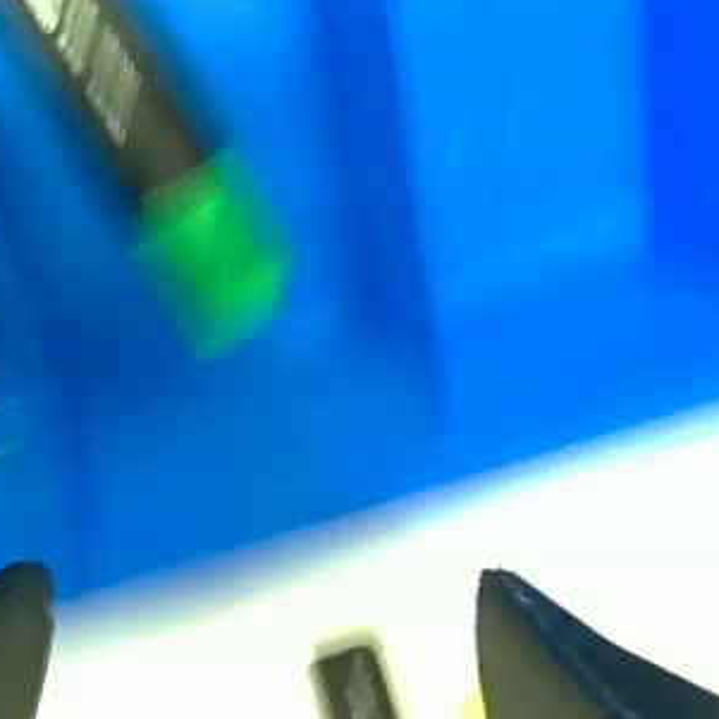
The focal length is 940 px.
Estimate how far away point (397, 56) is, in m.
0.182
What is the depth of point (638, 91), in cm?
23.8
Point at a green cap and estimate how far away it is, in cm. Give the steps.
Location: (218, 256)
Endpoints: (162, 285), (271, 225)
Span in the image = √((271 − 162)² + (285 − 225)²) = 124 px
Physical span ≈ 3.1 cm
Depth = focal length × physical span / span in the image = 940 × 3.1 / 124 = 23.5 cm
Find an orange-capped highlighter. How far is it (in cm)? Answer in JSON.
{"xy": [349, 674], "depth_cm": 30.5}
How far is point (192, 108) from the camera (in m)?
0.204
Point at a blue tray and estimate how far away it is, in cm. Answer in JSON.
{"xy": [605, 163], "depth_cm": 24.4}
